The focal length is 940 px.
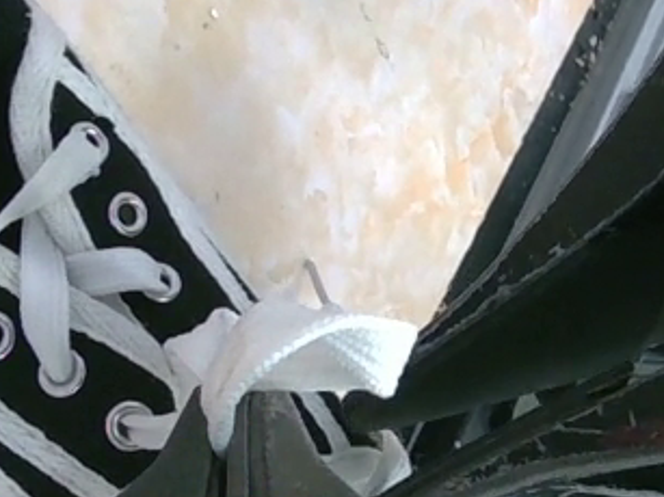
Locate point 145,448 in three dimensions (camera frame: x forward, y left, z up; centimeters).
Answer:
(16.5, 3.4, -3.6)

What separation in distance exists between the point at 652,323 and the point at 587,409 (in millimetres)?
32

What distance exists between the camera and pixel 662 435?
139mm

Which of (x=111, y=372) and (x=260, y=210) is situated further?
(x=260, y=210)

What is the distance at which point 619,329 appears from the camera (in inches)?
6.78

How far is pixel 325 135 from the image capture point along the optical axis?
30.5cm

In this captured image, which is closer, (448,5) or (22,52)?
(22,52)

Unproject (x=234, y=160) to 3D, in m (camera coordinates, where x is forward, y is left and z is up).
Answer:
(0.275, 0.029, 0.026)

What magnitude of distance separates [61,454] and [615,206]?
0.335 feet

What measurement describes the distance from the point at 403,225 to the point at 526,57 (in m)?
0.111

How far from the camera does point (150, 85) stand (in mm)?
251

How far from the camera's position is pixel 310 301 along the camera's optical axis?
0.298 meters

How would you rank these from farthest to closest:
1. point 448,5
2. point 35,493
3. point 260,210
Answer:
1. point 448,5
2. point 260,210
3. point 35,493

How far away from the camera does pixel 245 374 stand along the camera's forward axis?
132 mm

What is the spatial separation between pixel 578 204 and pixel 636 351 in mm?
37

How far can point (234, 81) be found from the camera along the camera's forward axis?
0.902 ft

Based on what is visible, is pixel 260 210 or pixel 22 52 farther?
pixel 260 210

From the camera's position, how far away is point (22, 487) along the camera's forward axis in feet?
0.529

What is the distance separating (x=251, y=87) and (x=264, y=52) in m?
0.012

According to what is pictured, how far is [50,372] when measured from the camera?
16.0cm

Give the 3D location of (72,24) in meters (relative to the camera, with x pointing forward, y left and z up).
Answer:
(0.233, 0.066, 0.056)

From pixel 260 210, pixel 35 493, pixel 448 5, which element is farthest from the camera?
pixel 448 5

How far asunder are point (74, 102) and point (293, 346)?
0.240 feet
